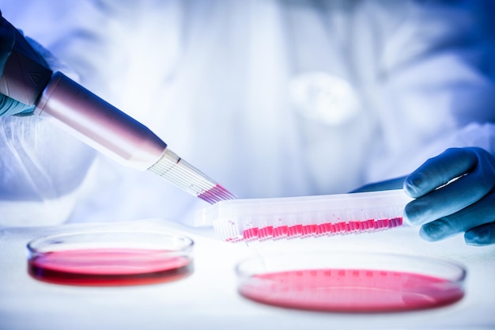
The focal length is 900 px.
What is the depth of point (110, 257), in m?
0.52
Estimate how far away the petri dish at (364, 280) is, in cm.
48.7
